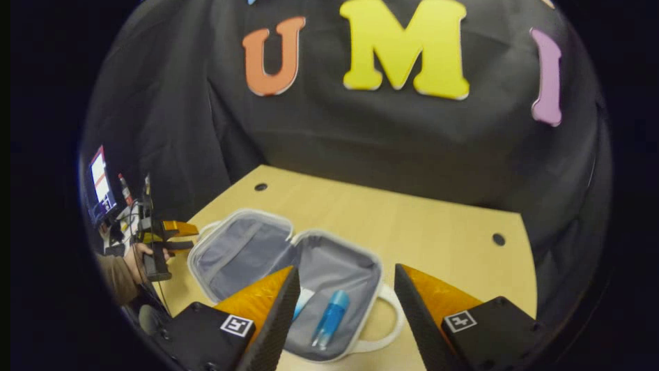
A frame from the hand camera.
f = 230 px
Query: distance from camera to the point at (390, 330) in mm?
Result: About 330mm.
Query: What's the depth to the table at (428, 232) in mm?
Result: Roughly 552mm.
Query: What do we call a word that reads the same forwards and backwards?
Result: A word that reads the same forwards and backwards is called a palindrome.
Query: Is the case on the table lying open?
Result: Yes, the case is lying open.
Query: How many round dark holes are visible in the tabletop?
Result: There are two round dark holes visible in the tabletop.
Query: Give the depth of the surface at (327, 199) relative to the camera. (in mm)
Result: Estimated at 694mm.
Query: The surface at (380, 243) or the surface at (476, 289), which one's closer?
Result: It's the surface at (476, 289).
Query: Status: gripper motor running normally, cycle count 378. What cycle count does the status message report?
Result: The status message reports a cycle count of 378.
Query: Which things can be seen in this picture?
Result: In view are a table, an open grey case with a blue item inside, colourful letters on a dark cloth, gripper fingers, a lit screen and a person's hand.
